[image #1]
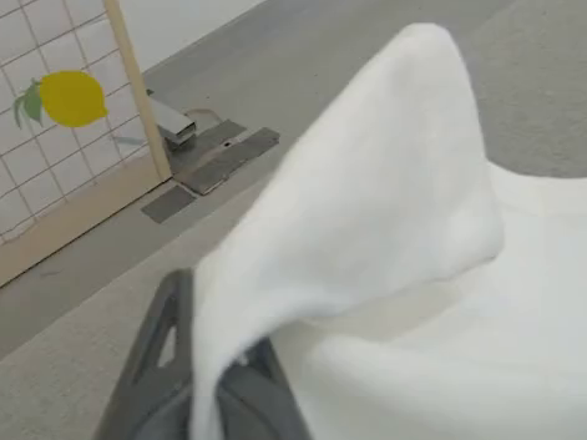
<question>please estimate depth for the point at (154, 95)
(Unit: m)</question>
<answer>1.077</answer>
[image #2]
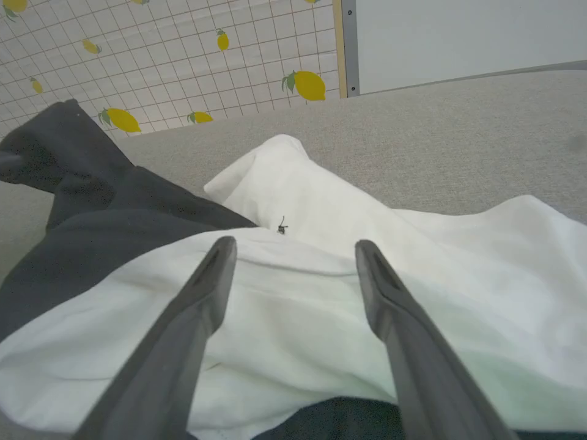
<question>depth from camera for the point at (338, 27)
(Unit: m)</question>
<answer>0.725</answer>
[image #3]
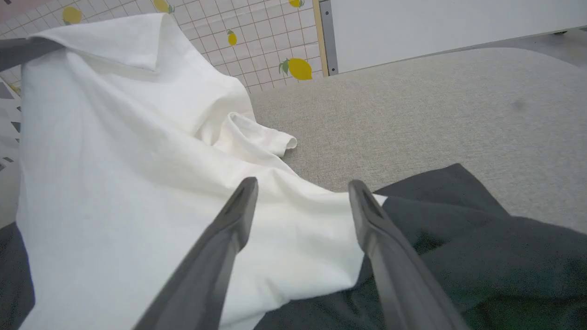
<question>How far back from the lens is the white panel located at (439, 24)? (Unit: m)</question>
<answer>0.873</answer>
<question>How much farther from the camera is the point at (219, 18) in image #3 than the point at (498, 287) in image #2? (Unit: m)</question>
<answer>0.576</answer>
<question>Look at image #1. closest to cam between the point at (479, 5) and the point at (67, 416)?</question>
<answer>point at (67, 416)</answer>
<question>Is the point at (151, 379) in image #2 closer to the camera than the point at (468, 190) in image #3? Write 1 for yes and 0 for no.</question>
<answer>1</answer>
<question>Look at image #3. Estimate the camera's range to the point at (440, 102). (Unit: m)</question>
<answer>0.248</answer>
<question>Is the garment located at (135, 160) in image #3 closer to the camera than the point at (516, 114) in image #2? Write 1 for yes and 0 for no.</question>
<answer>1</answer>
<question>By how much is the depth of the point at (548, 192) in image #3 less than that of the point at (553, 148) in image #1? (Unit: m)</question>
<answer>0.185</answer>
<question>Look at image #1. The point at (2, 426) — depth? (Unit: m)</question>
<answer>0.242</answer>
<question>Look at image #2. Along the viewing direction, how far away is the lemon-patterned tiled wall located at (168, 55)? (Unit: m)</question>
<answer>0.776</answer>
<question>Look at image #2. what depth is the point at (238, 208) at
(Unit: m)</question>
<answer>0.209</answer>
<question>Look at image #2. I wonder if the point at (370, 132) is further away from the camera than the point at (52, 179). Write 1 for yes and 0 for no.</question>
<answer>1</answer>
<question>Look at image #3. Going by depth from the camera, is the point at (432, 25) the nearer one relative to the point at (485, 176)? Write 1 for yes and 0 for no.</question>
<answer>0</answer>
